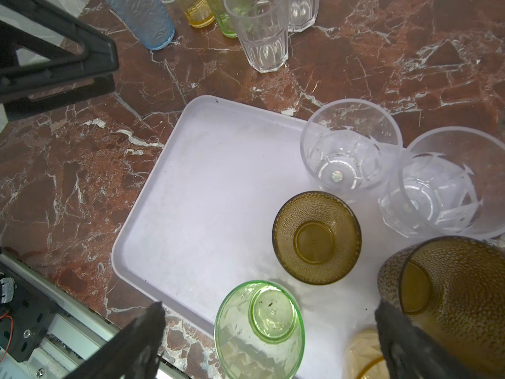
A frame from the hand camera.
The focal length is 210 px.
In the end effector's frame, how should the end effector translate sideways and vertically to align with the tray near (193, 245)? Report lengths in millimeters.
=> 96 left; 99 down
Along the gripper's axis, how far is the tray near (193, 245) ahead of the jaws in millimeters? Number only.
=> 162
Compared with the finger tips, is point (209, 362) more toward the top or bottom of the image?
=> bottom
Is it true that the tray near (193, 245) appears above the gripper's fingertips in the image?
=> yes
